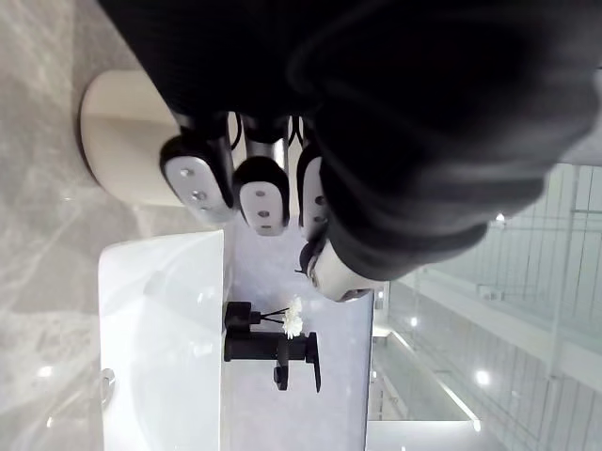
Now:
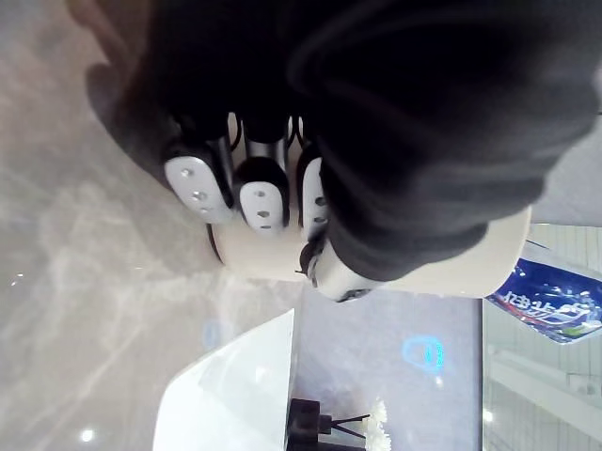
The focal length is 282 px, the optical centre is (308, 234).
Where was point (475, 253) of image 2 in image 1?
hidden
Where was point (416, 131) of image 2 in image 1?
on the gripper
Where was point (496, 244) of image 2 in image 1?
hidden
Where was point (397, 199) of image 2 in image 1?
on the gripper
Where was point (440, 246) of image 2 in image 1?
on the gripper
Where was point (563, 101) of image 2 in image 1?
on the gripper
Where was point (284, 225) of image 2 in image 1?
on the gripper
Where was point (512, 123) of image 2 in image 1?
on the gripper
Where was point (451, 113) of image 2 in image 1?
on the gripper
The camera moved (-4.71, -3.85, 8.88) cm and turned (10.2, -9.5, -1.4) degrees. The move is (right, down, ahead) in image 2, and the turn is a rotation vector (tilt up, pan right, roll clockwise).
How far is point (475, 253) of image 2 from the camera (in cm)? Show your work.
Match in image 1: hidden, so can't triangulate
Estimated depth: about 12.5 cm
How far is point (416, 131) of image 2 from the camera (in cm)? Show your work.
Match in image 1: it moves with the camera, so can't triangulate
Estimated depth: about 5.4 cm
